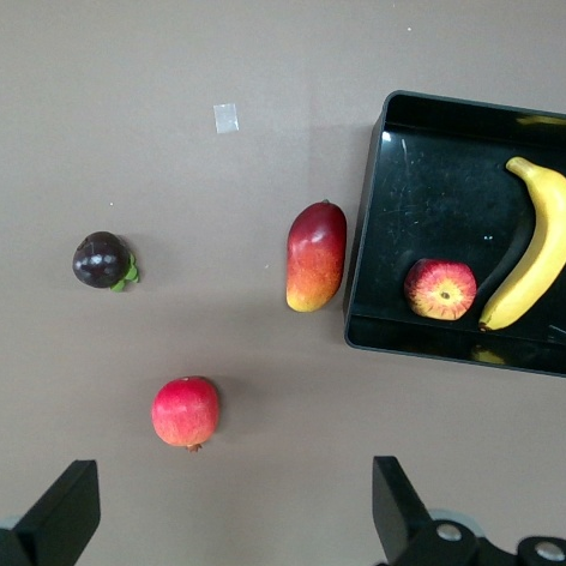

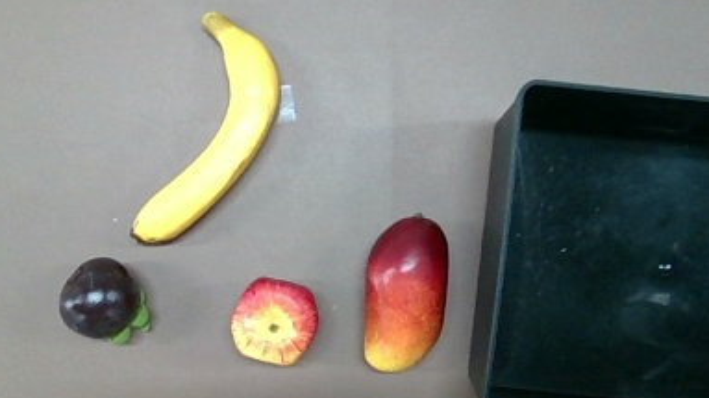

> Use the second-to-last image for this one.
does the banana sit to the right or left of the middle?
Right
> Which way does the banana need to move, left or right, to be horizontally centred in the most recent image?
Right
